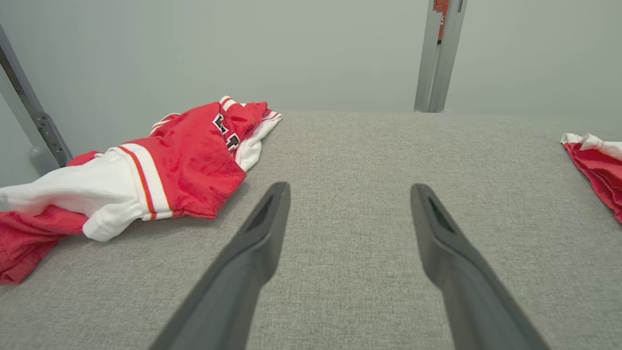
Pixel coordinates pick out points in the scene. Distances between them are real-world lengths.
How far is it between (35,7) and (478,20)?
0.96m

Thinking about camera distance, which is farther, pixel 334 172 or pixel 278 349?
pixel 334 172

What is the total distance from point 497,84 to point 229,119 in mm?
659

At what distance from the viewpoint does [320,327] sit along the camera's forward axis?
0.18 m

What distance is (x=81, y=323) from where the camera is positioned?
7.81 inches

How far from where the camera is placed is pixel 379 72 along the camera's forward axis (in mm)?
697

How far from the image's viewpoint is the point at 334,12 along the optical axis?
2.094 ft

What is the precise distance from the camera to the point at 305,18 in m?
0.65

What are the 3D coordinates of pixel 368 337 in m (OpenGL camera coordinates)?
(0.034, -0.095, -0.173)

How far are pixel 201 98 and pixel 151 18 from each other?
0.19 m

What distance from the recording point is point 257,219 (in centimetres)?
9.1

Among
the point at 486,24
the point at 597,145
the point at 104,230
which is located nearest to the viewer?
the point at 104,230

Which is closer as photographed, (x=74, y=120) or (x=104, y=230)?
(x=104, y=230)

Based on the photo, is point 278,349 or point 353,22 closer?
point 278,349

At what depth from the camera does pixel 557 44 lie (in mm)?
615

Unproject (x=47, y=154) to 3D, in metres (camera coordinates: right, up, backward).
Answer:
(-0.554, 0.044, -0.672)

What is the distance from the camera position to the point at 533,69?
0.65m

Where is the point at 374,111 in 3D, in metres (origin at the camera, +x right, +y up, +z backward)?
(0.160, 0.160, -0.750)

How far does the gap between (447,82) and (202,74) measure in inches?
22.87

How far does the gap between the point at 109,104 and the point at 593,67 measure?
3.885ft

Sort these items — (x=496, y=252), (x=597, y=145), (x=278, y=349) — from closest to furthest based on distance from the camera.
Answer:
(x=278, y=349) < (x=496, y=252) < (x=597, y=145)

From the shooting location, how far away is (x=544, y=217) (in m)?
0.23

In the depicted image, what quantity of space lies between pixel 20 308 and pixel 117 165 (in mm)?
118
